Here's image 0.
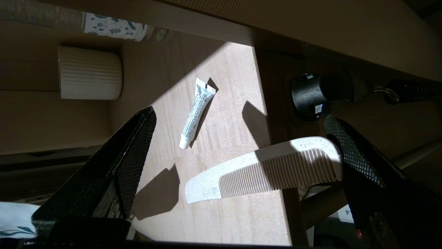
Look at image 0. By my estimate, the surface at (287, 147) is 13 centimeters from the camera.
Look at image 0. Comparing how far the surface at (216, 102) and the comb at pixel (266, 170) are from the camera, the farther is the surface at (216, 102).
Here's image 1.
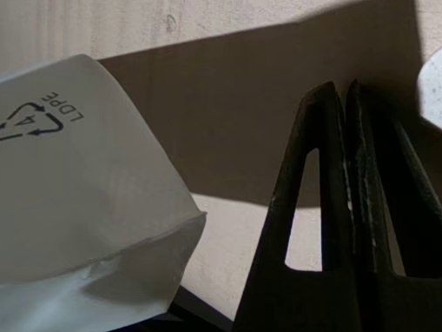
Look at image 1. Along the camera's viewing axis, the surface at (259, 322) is 7 centimeters out.
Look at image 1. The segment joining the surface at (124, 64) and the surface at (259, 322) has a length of 13 centimeters.
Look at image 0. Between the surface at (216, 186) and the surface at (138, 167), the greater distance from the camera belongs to the surface at (216, 186).
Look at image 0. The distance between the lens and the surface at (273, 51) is 16 centimeters.
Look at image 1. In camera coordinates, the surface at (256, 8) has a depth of 14 centimeters.
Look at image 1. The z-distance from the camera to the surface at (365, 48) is 12 centimeters.
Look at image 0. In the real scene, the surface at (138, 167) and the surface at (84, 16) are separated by 18 centimeters, point to point.
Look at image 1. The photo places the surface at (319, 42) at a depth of 12 centimeters.
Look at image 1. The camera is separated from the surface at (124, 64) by 19 centimeters.
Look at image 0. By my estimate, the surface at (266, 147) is 14 centimeters from the camera.
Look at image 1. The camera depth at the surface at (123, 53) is 19 centimeters.
